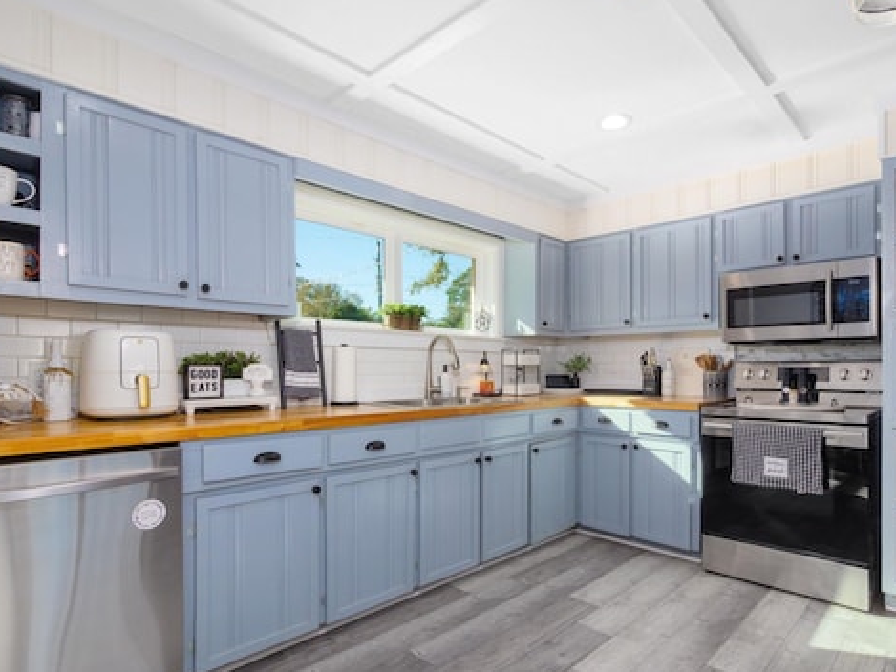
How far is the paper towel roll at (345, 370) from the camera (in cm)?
280.9
